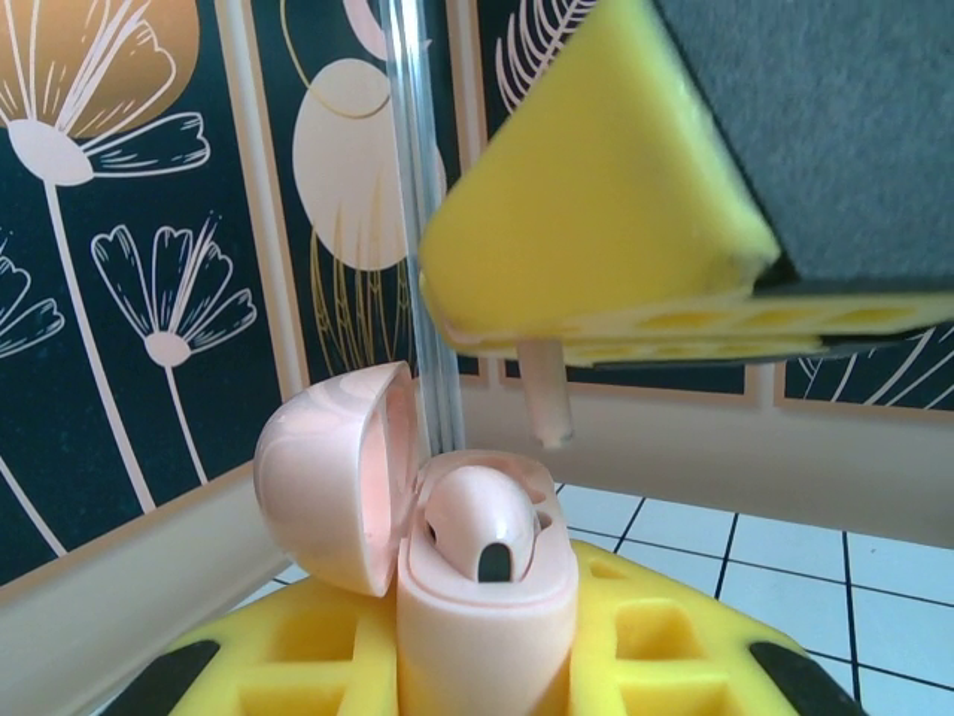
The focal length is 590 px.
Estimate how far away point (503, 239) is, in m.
0.069
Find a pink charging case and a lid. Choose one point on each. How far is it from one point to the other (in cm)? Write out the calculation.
Pink charging case: pixel (485, 612), depth: about 5.8 cm
Lid: pixel (337, 478), depth: about 6.2 cm
Difference across the image: about 2.0 cm
Depth difference = 6.2 - 5.8 = 0.4 cm
Distance = sqrt(difference across the image^2 + depth difference^2) = sqrt(2.0^2 + 0.4^2) = 2.0 cm
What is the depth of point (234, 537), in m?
0.590
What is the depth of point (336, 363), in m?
0.706
